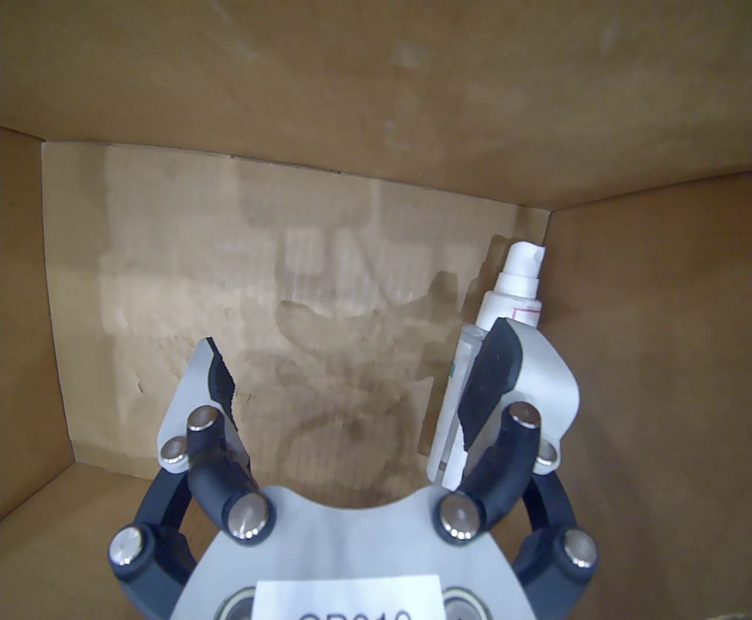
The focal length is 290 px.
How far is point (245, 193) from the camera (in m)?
0.146
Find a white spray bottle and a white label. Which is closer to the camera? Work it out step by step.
White spray bottle: at (510, 295), depth ≈ 13.8 cm
White label: at (349, 599), depth ≈ 4.6 cm
Comparison: 4.6 < 13.8
Closer to the camera: white label
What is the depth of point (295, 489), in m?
0.190
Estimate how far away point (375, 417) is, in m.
0.175
